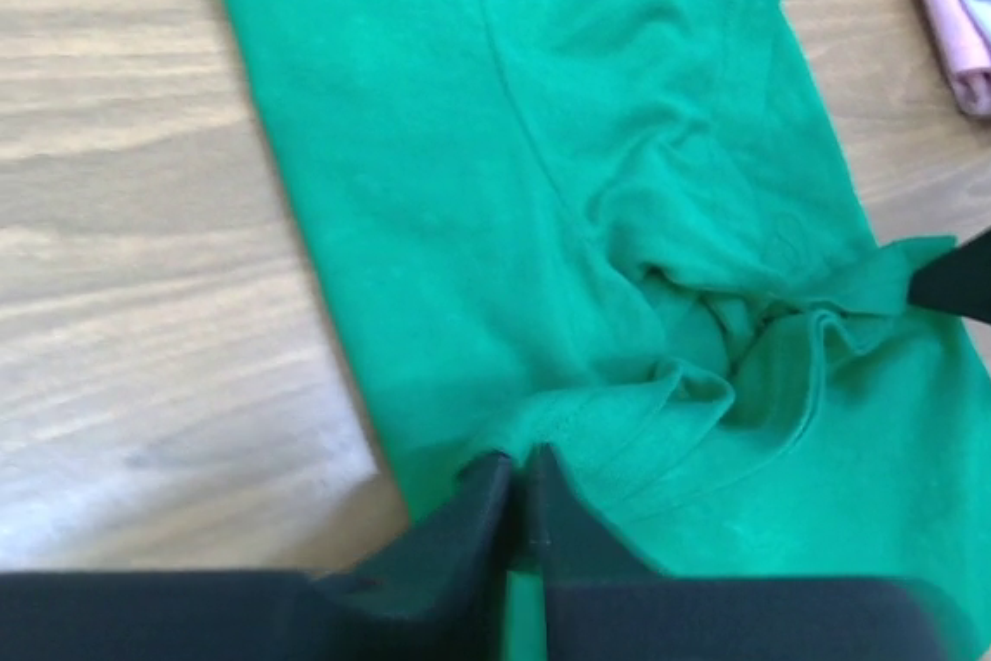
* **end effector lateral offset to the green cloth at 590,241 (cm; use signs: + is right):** 2.0
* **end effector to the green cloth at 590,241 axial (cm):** 9.6
